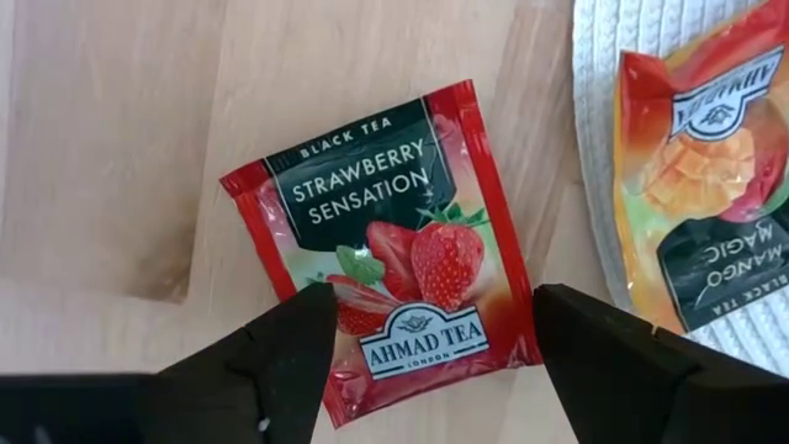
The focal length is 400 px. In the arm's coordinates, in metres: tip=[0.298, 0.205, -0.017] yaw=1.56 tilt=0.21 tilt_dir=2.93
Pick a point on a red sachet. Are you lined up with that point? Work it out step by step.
Red sachet: at (388, 247)
Where the gripper would land: (435, 290)
Error right in the image ≈ -0.013 m
Error up in the image ≈ 0.017 m
Image right, in the arm's axes = (cos(yaw), sin(yaw)) = (cos(1.56), sin(1.56)) = (0.011, 1.000)
Image up, in the arm's axes = (-sin(yaw), cos(yaw)) = (-1.000, 0.011)
Move = error right × image right + error up × image up = -0.013 × (0.011, 1.000) + 0.017 × (-1.000, 0.011) = (-0.017, -0.013) m
Goal = tip + move = (0.298, 0.205) + (-0.017, -0.013) = (0.281, 0.192) m
Distance to move = √((-0.017)² + (-0.013)²) = 0.021 m
Lined up (within 0.02 m)? 0.021 ≥ 0.02, so no
